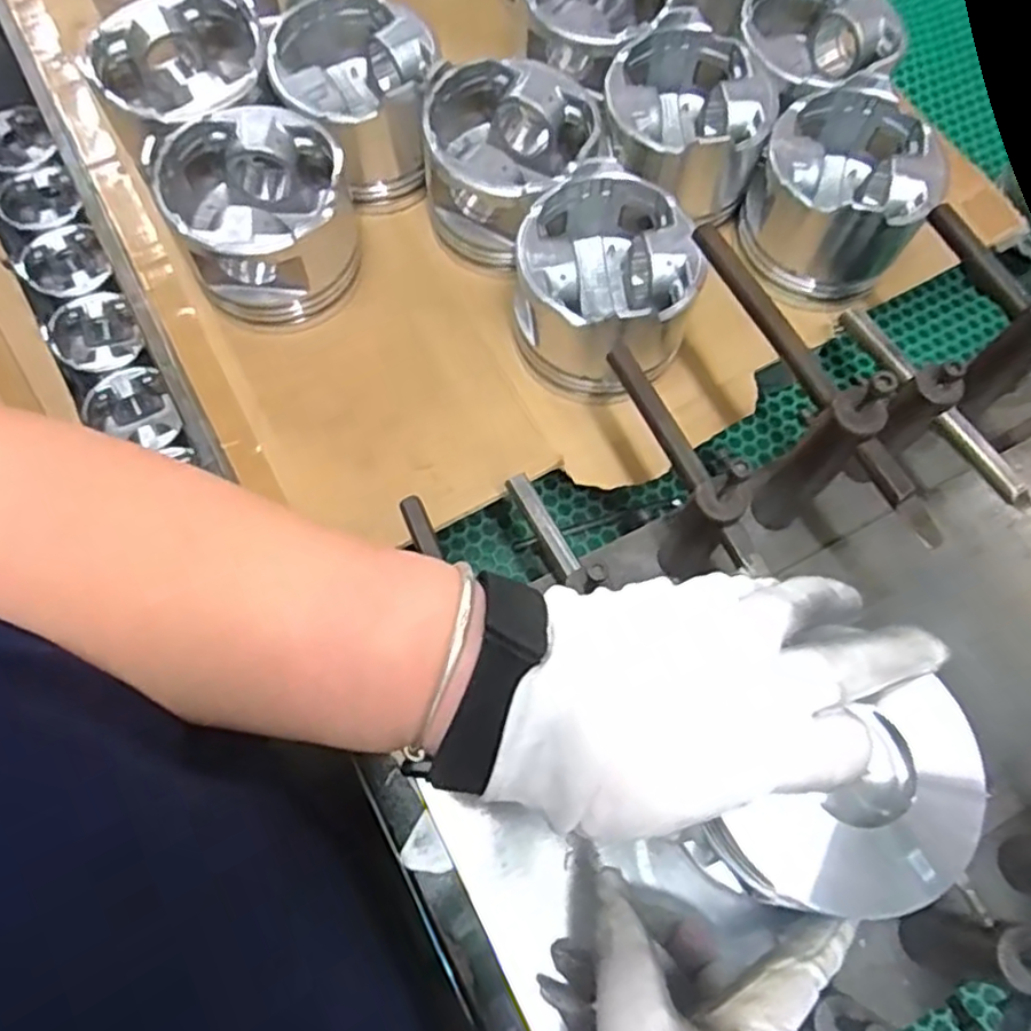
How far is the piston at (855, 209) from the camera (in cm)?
48.0
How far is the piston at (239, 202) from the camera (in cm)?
45.2
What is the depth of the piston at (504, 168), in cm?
47.1
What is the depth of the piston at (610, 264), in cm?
43.7
